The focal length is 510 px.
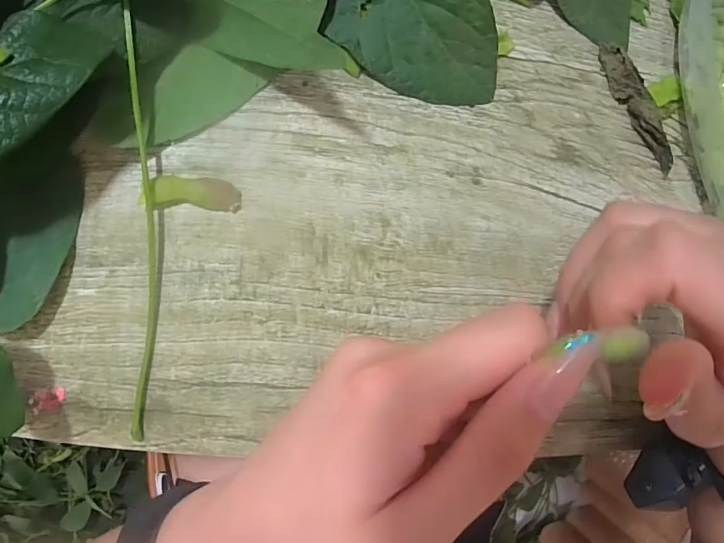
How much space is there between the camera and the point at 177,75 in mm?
187

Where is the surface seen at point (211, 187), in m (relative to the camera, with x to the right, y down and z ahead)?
(-0.058, -0.034, 0.193)

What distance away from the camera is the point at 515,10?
0.702ft

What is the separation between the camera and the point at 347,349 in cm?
14.0

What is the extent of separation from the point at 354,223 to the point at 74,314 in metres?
0.123

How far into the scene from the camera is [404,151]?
0.687 ft

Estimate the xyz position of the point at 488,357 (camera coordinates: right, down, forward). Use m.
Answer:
(0.032, 0.020, 0.123)

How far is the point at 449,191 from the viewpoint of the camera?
21.4cm

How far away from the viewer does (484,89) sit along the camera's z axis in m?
0.211

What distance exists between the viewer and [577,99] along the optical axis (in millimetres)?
223

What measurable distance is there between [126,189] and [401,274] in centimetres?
11.8

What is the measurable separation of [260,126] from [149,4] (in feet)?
0.226

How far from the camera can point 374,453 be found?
11.7 centimetres

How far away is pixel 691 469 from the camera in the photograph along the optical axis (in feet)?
0.697

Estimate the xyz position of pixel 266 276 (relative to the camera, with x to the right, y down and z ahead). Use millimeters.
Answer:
(-38, 2, 203)
